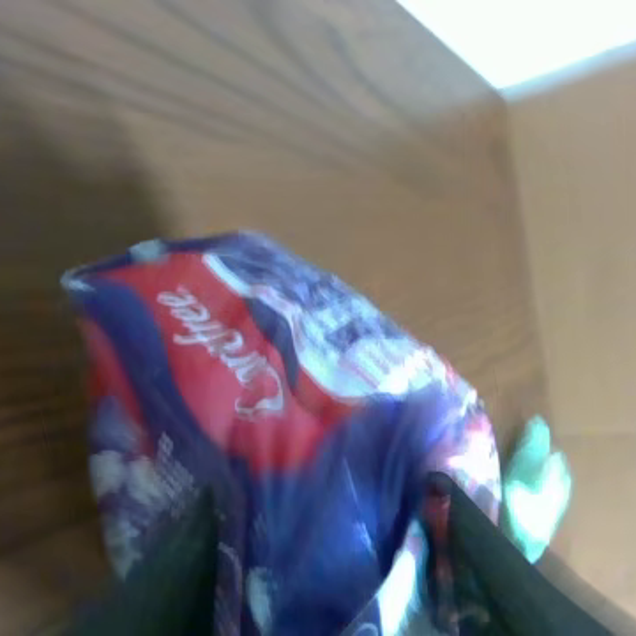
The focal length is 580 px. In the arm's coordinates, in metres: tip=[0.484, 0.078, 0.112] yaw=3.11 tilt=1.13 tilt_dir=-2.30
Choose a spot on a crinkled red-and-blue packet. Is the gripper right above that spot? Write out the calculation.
Crinkled red-and-blue packet: at (271, 389)
Going straight down, the gripper lands at: (316, 526)
Offset right in the picture ≈ -0.009 m
Offset up in the picture ≈ 0.022 m
Picture right, in the arm's axes = (cos(yaw), sin(yaw)) = (cos(3.11), sin(3.11)) = (-1.000, 0.032)
Picture up, in the arm's axes = (-sin(yaw), cos(yaw)) = (-0.032, -1.000)
Move = offset right × picture right + offset up × picture up = -0.009 × (-1.000, 0.032) + 0.022 × (-0.032, -1.000) = (0.008, -0.022) m
Goal = tip + move = (0.484, 0.078) + (0.008, -0.022) = (0.492, 0.056) m
Distance to move = √(0.008² + (-0.022)²) = 0.023 m
Lined up (within 0.02 m)? 0.023 ≥ 0.02, so no
